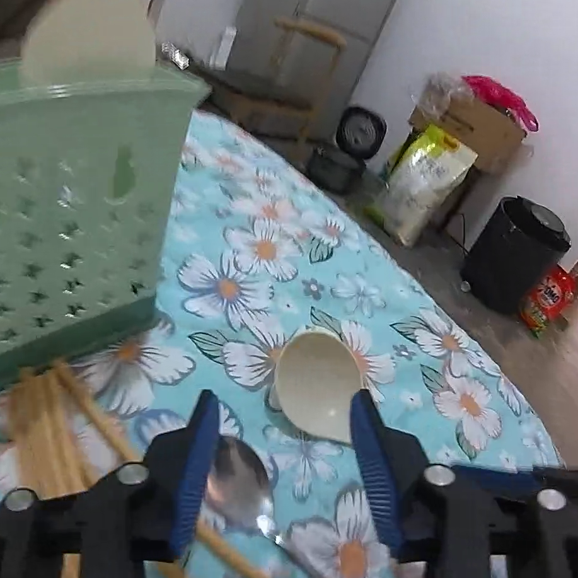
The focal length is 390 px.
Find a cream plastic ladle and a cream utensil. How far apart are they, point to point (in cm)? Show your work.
Cream plastic ladle: at (317, 388), depth ≈ 21.4 cm
Cream utensil: at (87, 39), depth ≈ 12.1 cm
Difference in the image plane ≈ 18.9 cm
Depth difference = 21.4 - 12.1 = 9.3 cm
Total distance = √(difference in the image plane² + depth difference²) = √(18.9² + 9.3²) = 21.1 cm
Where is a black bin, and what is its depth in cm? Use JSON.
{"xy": [515, 253], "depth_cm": 138.0}
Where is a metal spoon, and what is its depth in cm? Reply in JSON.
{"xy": [238, 484], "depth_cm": 16.8}
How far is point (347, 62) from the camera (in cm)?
191.3
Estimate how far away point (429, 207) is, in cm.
151.9
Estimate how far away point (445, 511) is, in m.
0.063
